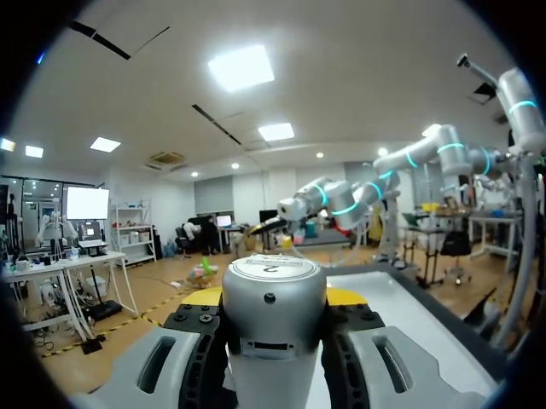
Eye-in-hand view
depth at pixel (269, 221)	0.66 m
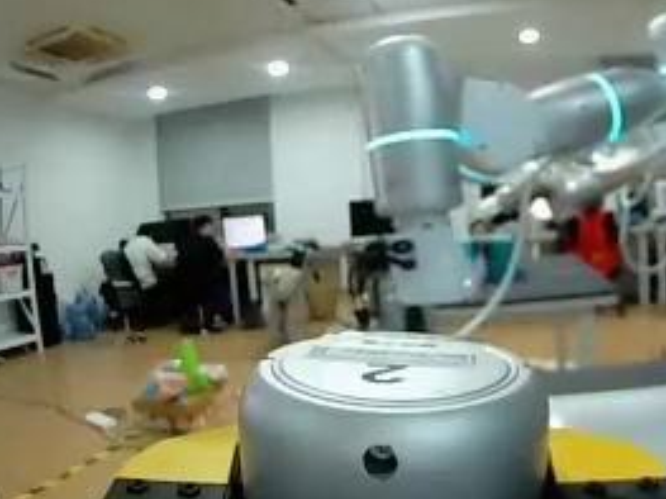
depth at pixel (274, 127)	5.29 m
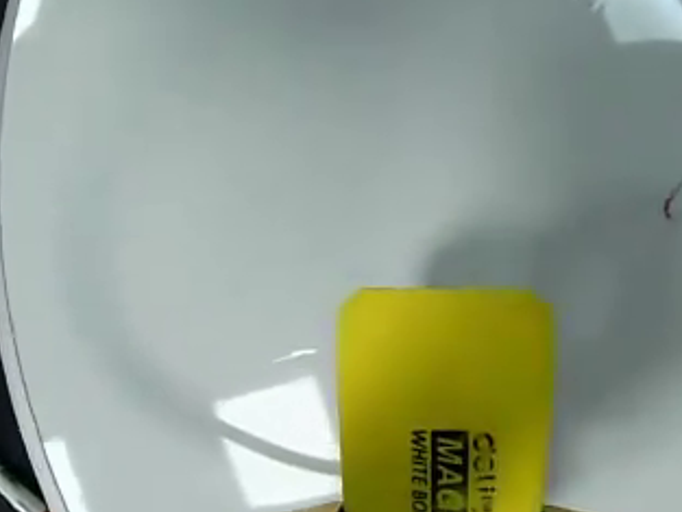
depth at pixel (463, 258)	0.16 m
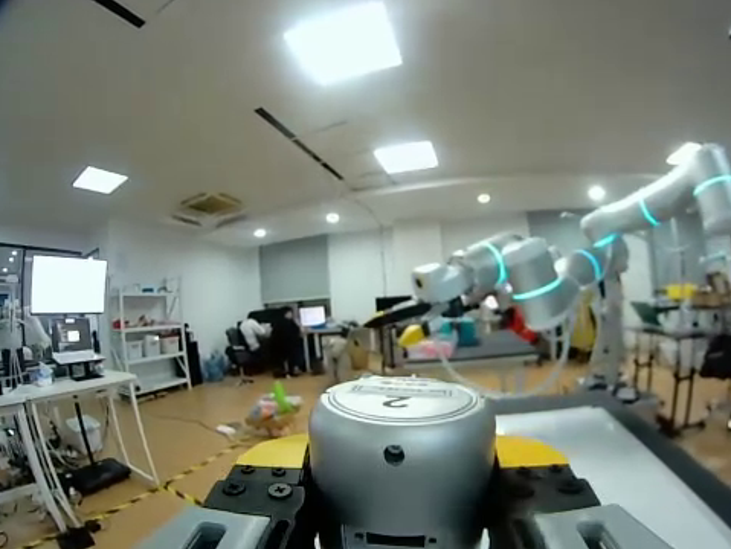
depth at pixel (301, 388)	4.06 m
